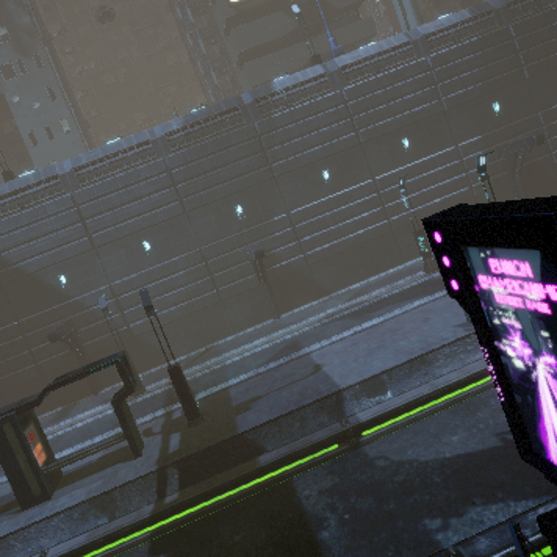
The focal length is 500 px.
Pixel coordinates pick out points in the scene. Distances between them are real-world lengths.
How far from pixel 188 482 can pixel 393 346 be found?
9.15m

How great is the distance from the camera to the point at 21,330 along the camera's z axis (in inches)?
1170

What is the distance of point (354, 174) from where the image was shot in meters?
32.5

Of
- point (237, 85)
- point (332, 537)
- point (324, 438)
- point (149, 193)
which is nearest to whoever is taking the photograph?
point (332, 537)

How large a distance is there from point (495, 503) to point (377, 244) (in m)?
22.7

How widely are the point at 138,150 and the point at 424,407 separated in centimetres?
2259

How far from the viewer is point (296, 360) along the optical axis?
2262cm

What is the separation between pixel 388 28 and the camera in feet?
203

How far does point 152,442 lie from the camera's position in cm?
1948

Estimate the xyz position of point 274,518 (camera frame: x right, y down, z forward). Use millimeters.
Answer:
(-167, 6557, 13999)

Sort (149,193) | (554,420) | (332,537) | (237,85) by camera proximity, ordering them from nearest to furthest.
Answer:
(554,420) → (332,537) → (149,193) → (237,85)

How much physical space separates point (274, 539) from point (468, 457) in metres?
5.47

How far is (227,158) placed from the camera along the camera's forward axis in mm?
30764

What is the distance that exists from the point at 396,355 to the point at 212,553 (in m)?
9.36

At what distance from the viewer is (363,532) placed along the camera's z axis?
12.3m

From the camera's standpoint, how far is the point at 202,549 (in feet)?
45.2

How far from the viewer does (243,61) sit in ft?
143

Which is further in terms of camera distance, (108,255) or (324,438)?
(108,255)

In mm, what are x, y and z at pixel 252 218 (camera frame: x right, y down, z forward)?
(-1745, -3869, 31590)

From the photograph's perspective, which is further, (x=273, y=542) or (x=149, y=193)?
(x=149, y=193)

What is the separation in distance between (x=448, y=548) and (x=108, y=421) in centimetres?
1823

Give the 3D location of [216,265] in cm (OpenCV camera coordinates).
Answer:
(-399, -88, 3125)
